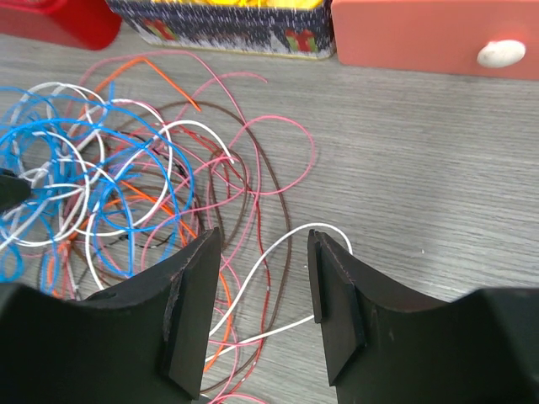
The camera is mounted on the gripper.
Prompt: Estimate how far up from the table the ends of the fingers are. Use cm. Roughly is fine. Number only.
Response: 8

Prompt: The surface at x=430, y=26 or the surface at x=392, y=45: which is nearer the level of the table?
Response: surface at x=392, y=45

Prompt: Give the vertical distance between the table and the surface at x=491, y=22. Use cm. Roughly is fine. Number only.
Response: 5

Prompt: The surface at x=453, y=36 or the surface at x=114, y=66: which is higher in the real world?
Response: surface at x=453, y=36

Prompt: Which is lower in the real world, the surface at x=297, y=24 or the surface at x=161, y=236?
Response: surface at x=161, y=236

